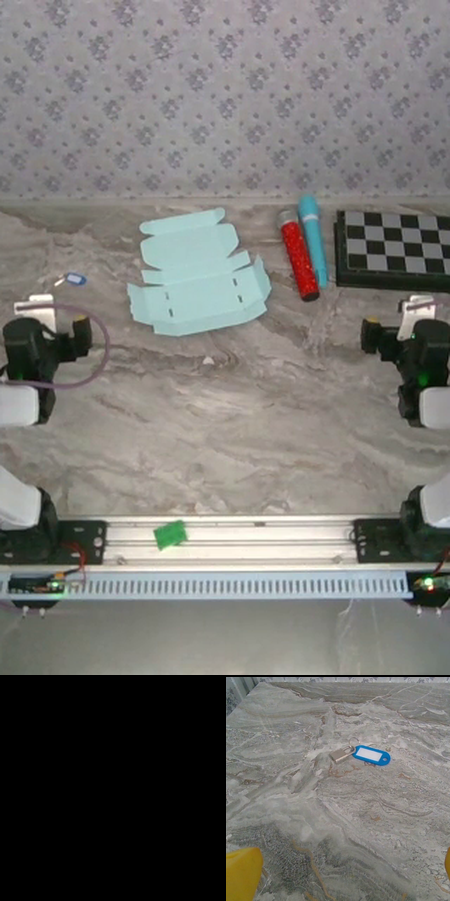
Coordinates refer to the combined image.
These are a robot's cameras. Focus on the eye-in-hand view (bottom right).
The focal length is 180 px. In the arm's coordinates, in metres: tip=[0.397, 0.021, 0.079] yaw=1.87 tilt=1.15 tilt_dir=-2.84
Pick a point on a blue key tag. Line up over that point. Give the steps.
Blue key tag: pixel (371, 754)
Spot straight below the gripper: (354, 886)
Gap right in the image ≈ 0.022 m
Gap up in the image ≈ 0.143 m
Image right, in the arm's axes = (cos(yaw), sin(yaw)) = (cos(1.87), sin(1.87)) = (-0.295, 0.956)
Image up, in the arm's axes = (-sin(yaw), cos(yaw)) = (-0.956, -0.295)
Move = gap right × image right + gap up × image up = 0.022 × (-0.295, 0.956) + 0.143 × (-0.956, -0.295) = (-0.143, -0.021) m
Target = tip + move = (0.397, 0.021) + (-0.143, -0.021) = (0.254, 0.000) m
Distance to move = √((-0.143)² + (-0.021)²) = 0.145 m
Lined up to begin with (within 0.02 m)? 0.145 ≥ 0.02, so no
